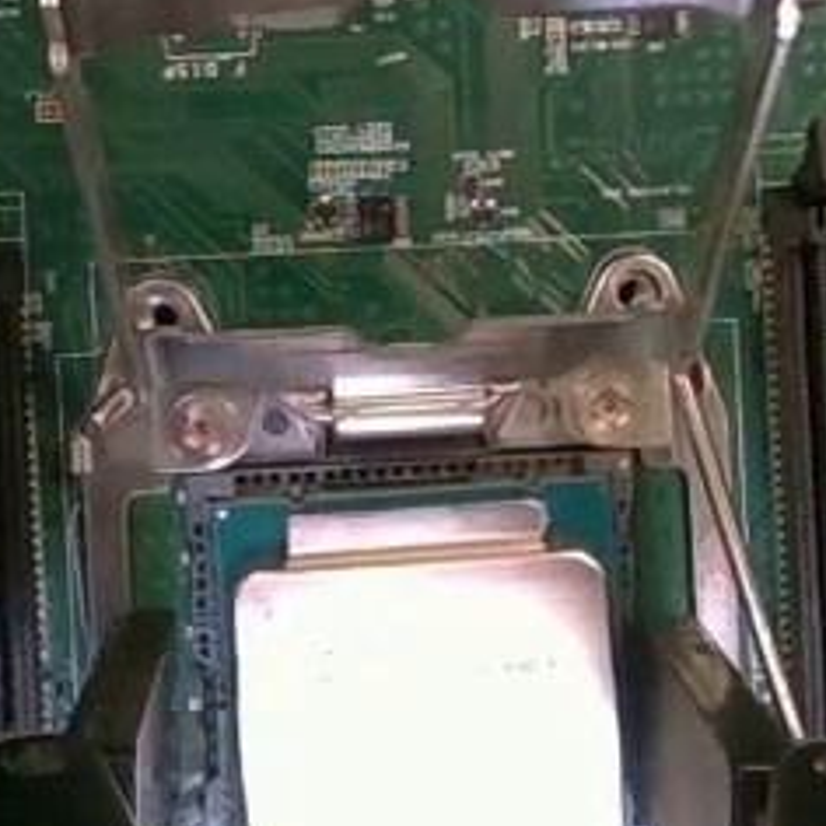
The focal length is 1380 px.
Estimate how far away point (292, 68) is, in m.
0.164
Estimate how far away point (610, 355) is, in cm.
15.9
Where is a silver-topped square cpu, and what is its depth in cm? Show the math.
Position in the image: (428, 712)
Endpoints: (238, 763), (622, 741)
Apparent size = √((622 − 238)² + (763 − 741)²) = 385 px
Real size ≈ 4.4 cm
Distance = focal length × real size ÷ apparent size = 1380 × 4.4 ÷ 385 = 15.8 cm
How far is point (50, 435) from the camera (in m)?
0.163
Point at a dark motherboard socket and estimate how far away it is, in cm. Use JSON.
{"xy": [201, 554], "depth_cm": 15.9}
